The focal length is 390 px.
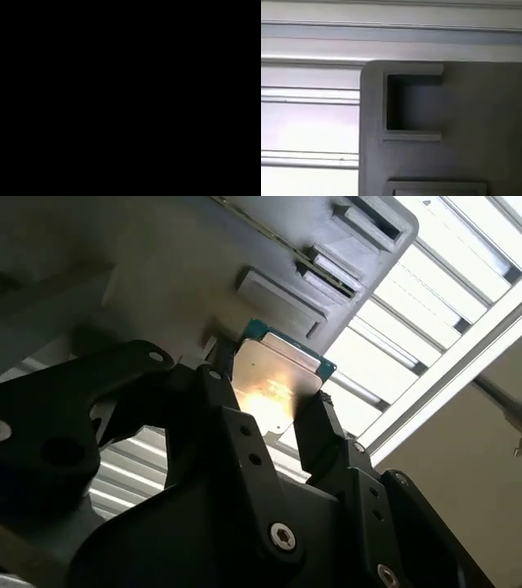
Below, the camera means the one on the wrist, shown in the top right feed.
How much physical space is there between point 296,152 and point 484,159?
116 mm

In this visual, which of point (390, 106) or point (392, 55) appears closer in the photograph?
point (390, 106)

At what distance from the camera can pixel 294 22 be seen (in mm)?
249

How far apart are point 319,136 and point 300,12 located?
77 millimetres

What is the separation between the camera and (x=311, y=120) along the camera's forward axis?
24.2cm

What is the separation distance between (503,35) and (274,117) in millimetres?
150

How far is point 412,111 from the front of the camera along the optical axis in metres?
0.231

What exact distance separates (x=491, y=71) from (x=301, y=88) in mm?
117

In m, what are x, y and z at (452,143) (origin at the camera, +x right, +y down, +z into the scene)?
(0.036, 0.027, 0.228)

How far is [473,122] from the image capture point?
22.9cm

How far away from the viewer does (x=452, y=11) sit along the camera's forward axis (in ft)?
0.796

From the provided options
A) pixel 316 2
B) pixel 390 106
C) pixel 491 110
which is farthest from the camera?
pixel 316 2

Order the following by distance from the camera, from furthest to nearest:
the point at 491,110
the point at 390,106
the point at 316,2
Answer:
the point at 316,2 > the point at 491,110 > the point at 390,106

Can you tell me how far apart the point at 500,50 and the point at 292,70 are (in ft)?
0.421

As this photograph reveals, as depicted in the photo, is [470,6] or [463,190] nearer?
[463,190]

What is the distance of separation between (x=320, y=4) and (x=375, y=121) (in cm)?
8.0

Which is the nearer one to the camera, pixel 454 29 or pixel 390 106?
pixel 390 106

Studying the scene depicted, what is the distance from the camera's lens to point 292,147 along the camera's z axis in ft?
0.791

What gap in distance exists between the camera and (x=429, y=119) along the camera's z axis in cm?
23.0

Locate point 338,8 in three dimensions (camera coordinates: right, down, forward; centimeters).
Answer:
(-3.2, -5.4, 24.8)

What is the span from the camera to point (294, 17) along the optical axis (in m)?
0.249

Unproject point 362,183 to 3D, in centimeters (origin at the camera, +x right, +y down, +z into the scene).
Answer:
(-1.7, 5.2, 22.9)

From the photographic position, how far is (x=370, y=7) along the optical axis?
0.808 ft
